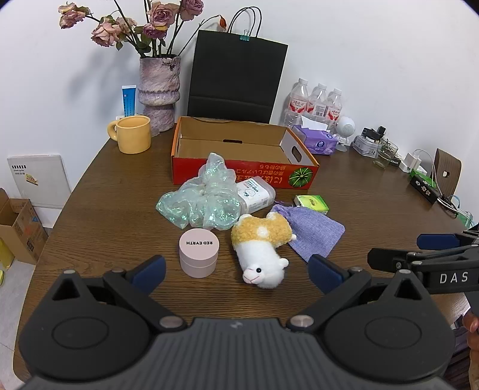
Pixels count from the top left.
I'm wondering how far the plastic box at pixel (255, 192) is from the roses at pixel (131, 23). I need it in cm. 56.9
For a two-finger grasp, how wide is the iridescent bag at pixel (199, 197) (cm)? 13.0
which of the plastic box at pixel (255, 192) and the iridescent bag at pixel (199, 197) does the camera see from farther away plastic box
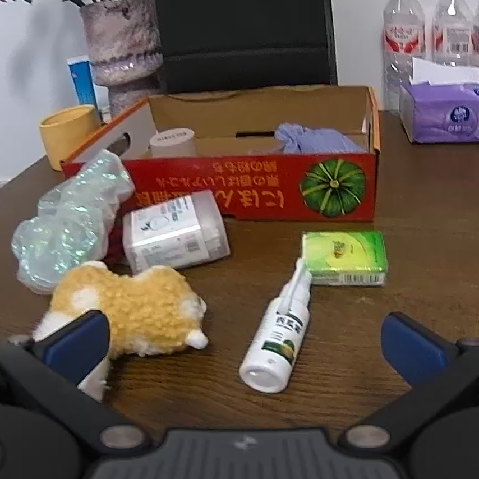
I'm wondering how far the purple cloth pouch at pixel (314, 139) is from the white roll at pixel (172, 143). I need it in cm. 16.1
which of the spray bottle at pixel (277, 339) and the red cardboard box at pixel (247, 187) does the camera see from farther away red cardboard box
